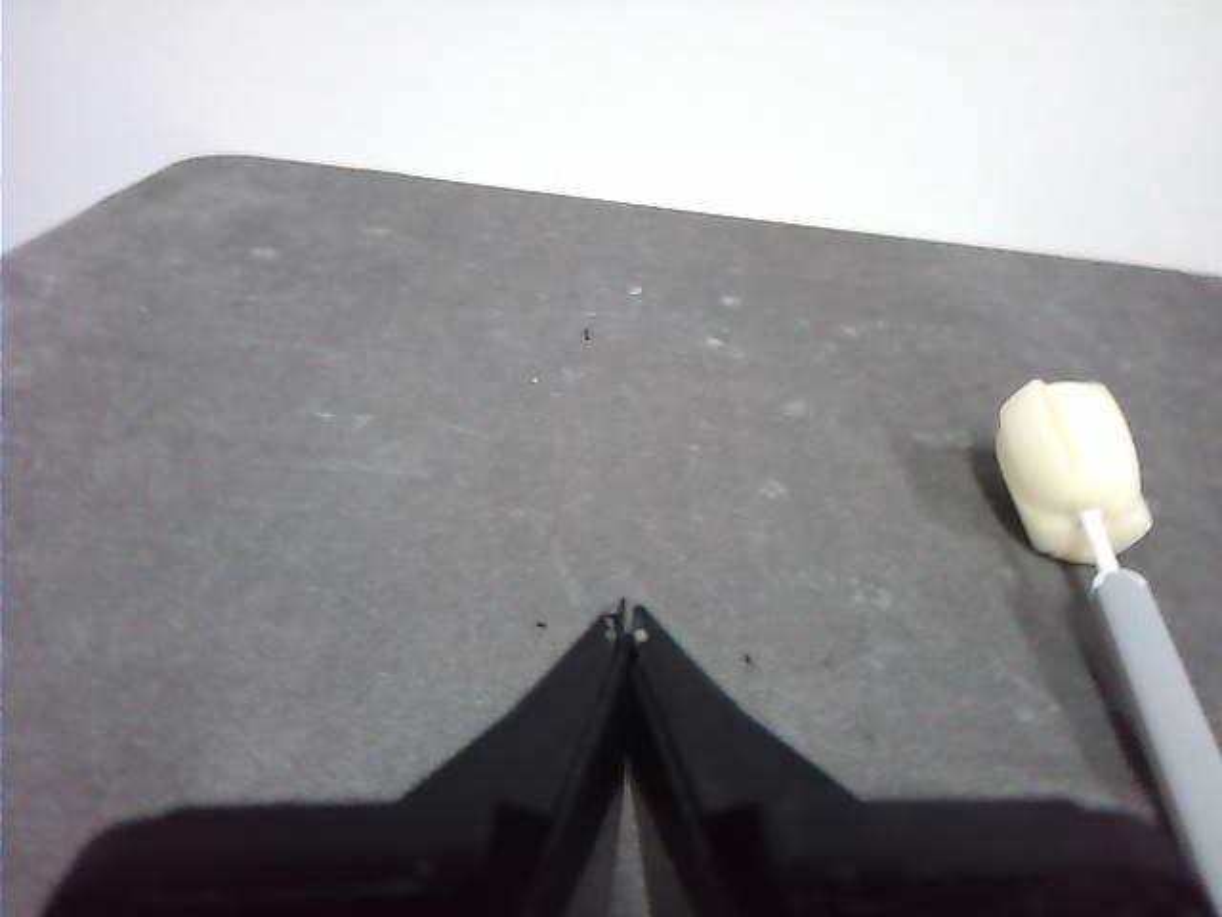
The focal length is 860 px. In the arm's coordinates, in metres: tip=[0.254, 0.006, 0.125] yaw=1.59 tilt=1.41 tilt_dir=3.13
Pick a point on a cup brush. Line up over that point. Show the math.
Cup brush: pixel (1108, 554)
Going straight down, the gripper lands: below the picture
Gap right in the picture ≈ 0.204 m
Gap up in the picture ≈ 0.175 m
Picture right, in the arm's axes = (cos(yaw), sin(yaw)) = (cos(1.59), sin(1.59)) = (-0.019, 1.000)
Picture up, in the arm's axes = (-sin(yaw), cos(yaw)) = (-1.000, -0.019)
Move = gap right × picture right + gap up × picture up = 0.204 × (-0.019, 1.000) + 0.175 × (-1.000, -0.019) = (-0.179, 0.201) m
Target = tip + move = (0.254, 0.006) + (-0.179, 0.201) = (0.075, 0.207) m
Distance to move = √((-0.179)² + 0.201²) = 0.269 m
Lined up already (within 0.02 m)? 0.269 ≥ 0.02, so no
